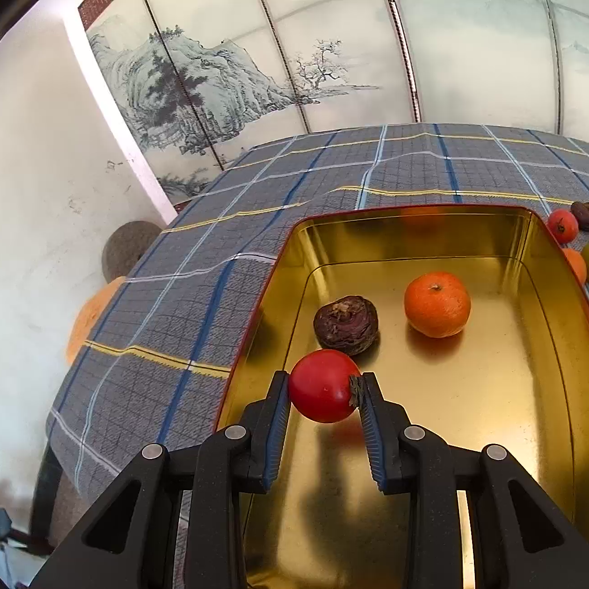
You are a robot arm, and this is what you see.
How much distance separates the camera from the gold tin? Answer: 111 millimeters
teleop here, will the red tomato fit between the pads at 40 millimeters open? Answer: yes
nearer the camera? the orange or the red tomato Answer: the red tomato
Work out how far the dark fruit is from the camera's viewpoint. Answer: 159 millimeters
